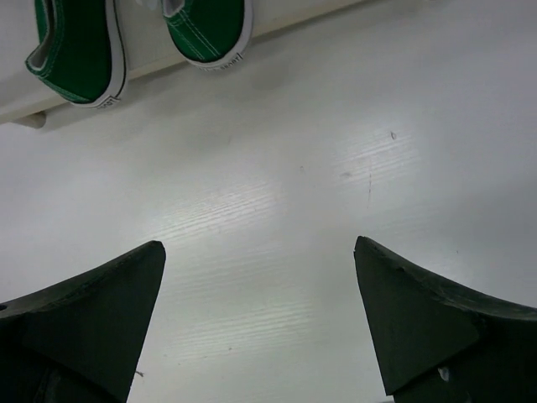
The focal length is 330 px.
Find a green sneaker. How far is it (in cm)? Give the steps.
Location: (77, 59)
Opposite edges: (30, 53), (123, 53)
Apparent size = 123 - 30 = 93 px
Actual size ≈ 7.3 cm
Distance from the camera = focal length · actual size / apparent size = 330 · 7.3 / 93 = 25.9 cm
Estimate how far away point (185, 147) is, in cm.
36.0
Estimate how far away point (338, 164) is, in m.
0.33
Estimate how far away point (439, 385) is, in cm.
7.7
